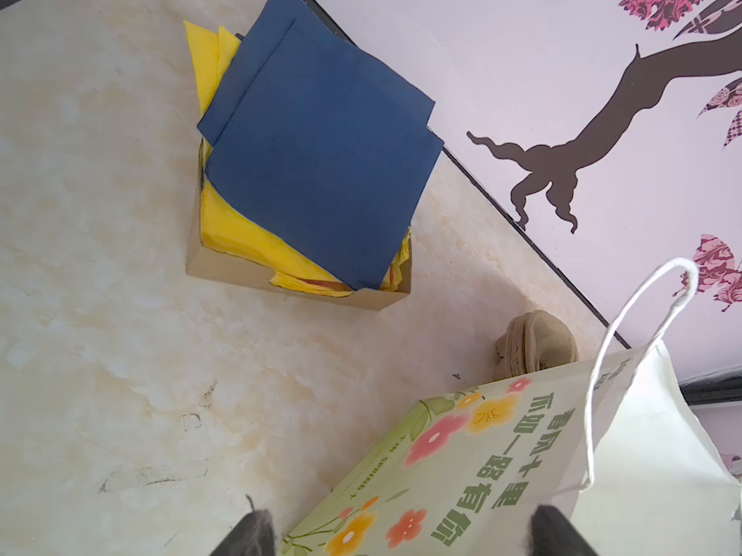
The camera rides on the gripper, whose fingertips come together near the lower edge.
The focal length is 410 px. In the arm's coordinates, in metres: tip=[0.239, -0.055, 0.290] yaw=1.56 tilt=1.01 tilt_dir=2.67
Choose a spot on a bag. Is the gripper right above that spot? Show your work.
Bag: pixel (470, 510)
Where the gripper would land: (178, 501)
Offset right in the picture ≈ 0.117 m
Offset up in the picture ≈ -0.003 m
Picture right, in the arm's axes = (cos(yaw), sin(yaw)) = (cos(1.56), sin(1.56)) = (0.011, 1.000)
Picture up, in the arm's axes = (-sin(yaw), cos(yaw)) = (-1.000, 0.011)
Move = offset right × picture right + offset up × picture up = 0.117 × (0.011, 1.000) + (-0.003) × (-1.000, 0.011) = (0.004, 0.117) m
Target = tip + move = (0.239, -0.055) + (0.004, 0.117) = (0.243, 0.062) m
Distance to move = √(0.004² + 0.117²) = 0.117 m
Lined up (within 0.02 m)? 0.117 ≥ 0.02, so no
